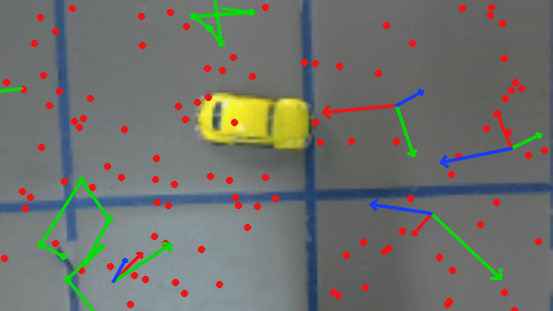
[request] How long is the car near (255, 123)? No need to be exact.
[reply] Probably 11 cm.
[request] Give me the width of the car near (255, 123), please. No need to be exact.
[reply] Around 4 cm across.
